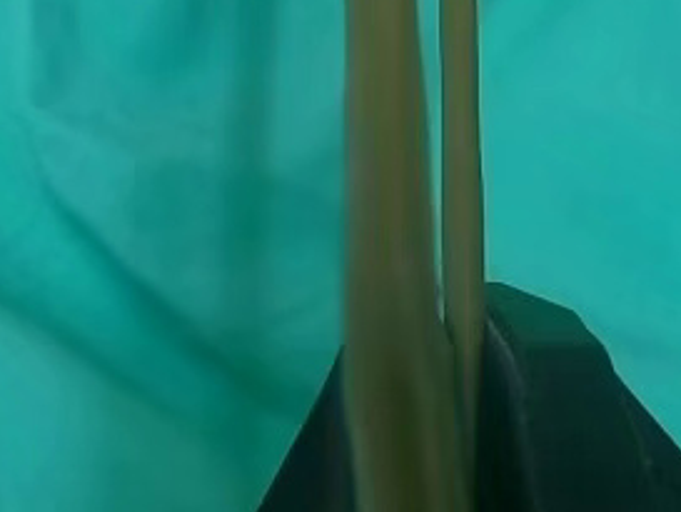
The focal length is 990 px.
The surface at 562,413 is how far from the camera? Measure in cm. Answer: The surface at 562,413 appears at a camera distance of 7.1 cm.
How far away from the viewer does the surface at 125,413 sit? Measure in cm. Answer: The distance between the lens and the surface at 125,413 is 16.0 cm.
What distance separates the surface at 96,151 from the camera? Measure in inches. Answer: Relative to the camera, the surface at 96,151 sits at a depth of 7.0 in.
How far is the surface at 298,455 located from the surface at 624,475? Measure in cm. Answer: The actual distance between the surface at 298,455 and the surface at 624,475 is close to 2.4 cm.
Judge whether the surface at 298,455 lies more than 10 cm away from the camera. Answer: no
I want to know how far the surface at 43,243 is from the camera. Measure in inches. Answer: In camera coordinates, the surface at 43,243 has a depth of 6.8 in.
